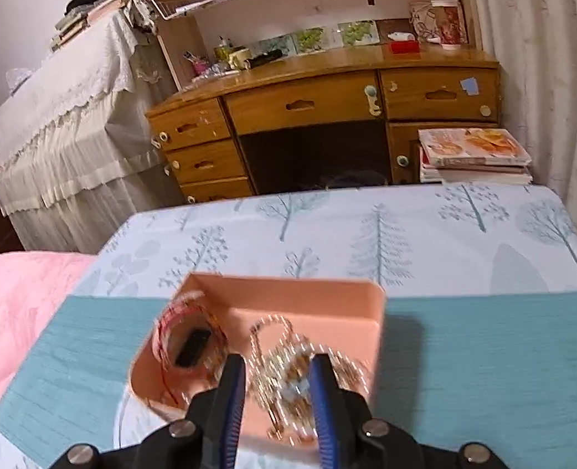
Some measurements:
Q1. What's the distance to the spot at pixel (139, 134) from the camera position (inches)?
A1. Estimated at 49.2 in.

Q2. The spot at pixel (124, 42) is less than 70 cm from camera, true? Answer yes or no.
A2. no

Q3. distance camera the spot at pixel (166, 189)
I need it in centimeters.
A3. Approximately 139.4 cm.

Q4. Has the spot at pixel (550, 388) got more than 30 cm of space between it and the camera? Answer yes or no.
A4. no

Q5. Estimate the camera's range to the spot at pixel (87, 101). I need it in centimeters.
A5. About 118.1 cm.

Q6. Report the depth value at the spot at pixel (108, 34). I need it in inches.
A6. Maybe 42.4 in.

